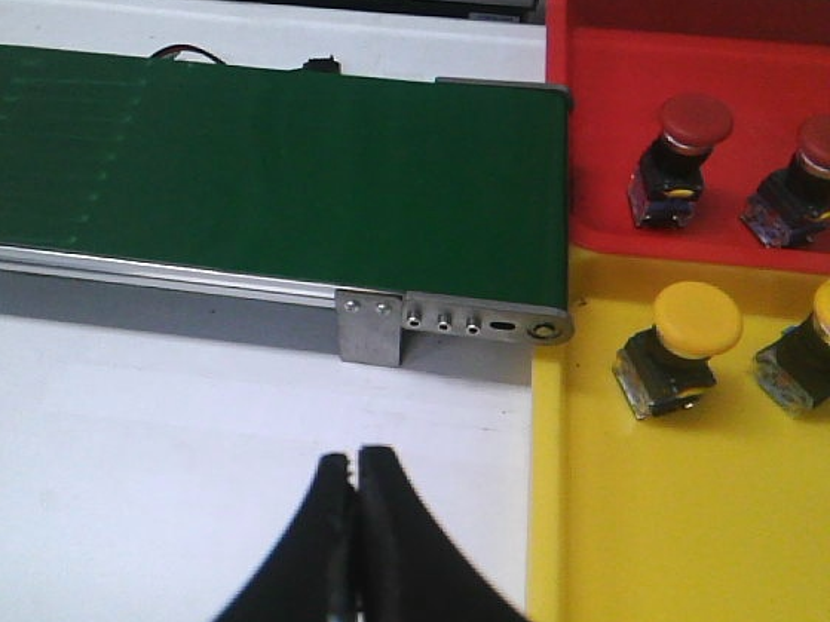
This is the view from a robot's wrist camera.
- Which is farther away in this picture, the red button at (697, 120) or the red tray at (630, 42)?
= red tray
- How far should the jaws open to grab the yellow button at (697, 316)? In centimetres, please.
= 4
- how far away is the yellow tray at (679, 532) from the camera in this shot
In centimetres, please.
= 35
